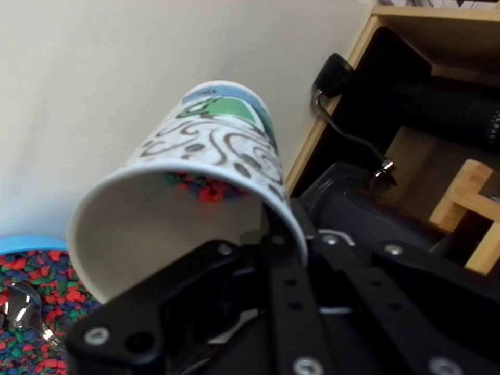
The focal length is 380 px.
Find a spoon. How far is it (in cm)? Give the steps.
Pixel: (14, 313)
Edge pixels: (2, 328), (18, 282)
Apparent span = √((18 − 2)² + (328 − 282)²) = 49 px
Physical span ≈ 3.6 cm
Distance from the camera = focal length × physical span / apparent span = 380 × 3.6 / 49 = 27.9 cm
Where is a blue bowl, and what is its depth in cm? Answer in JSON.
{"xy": [8, 245], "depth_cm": 24.1}
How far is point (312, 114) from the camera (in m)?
0.38
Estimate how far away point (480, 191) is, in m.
0.26
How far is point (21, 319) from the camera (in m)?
0.28
